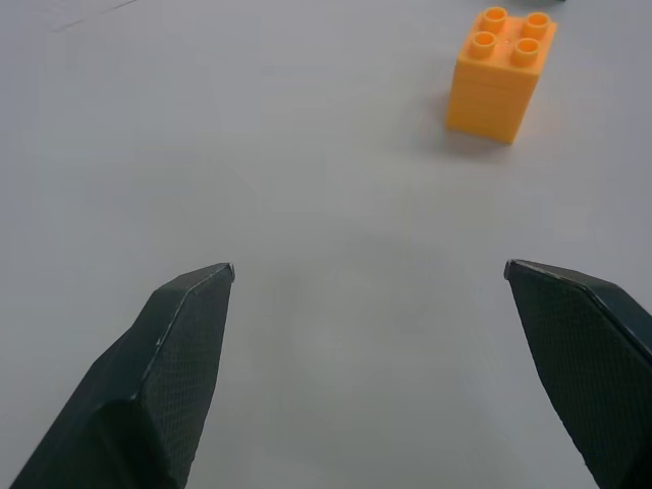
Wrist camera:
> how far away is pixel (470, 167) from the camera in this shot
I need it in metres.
0.162 m.
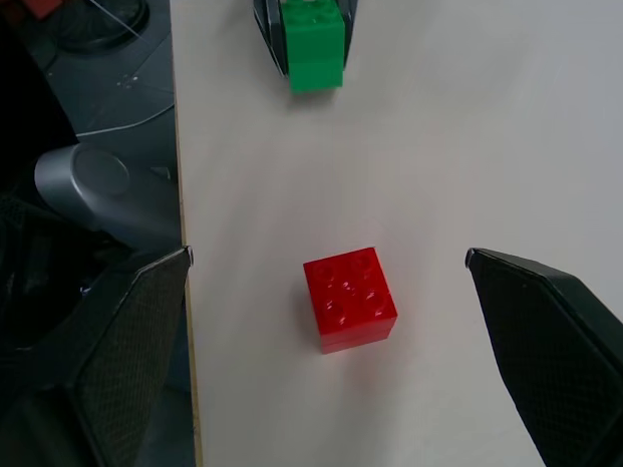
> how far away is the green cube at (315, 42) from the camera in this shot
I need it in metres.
0.216 m.
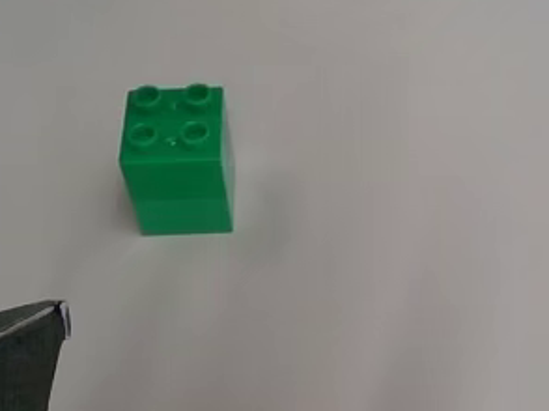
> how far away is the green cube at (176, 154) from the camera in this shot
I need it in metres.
0.216 m.
